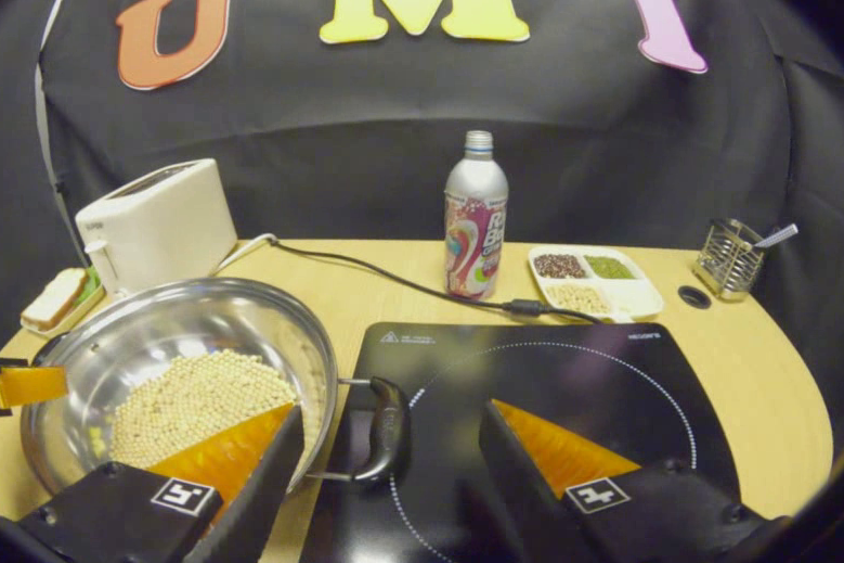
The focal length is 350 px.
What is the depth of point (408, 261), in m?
0.487
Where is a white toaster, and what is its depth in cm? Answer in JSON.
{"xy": [155, 227], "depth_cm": 33.9}
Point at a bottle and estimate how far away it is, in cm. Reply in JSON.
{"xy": [478, 186], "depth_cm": 32.7}
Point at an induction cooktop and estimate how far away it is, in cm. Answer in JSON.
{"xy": [565, 375], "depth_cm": 22.7}
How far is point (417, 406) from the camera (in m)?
0.219
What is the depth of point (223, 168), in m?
0.576
